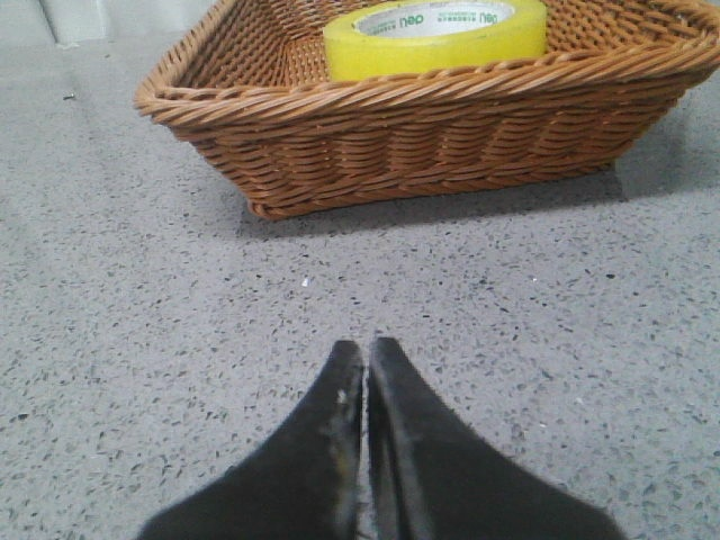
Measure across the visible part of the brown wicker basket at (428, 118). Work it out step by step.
True size ≈ 20.6 cm
Edge pixels: (140, 109), (668, 109)
Size in pixels = 668 - 140 = 528 px
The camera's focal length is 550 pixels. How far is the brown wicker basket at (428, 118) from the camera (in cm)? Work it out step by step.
Distance from the camera = focal length * true size / size in pixels = 550 * 20.6 / 528 = 21.5 cm
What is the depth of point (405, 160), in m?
0.235
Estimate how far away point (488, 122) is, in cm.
21.5
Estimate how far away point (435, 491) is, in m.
0.060
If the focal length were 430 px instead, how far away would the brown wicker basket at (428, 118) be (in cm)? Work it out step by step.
Distance from the camera = focal length * true size / size in pixels = 430 * 20.6 / 528 = 16.8 cm
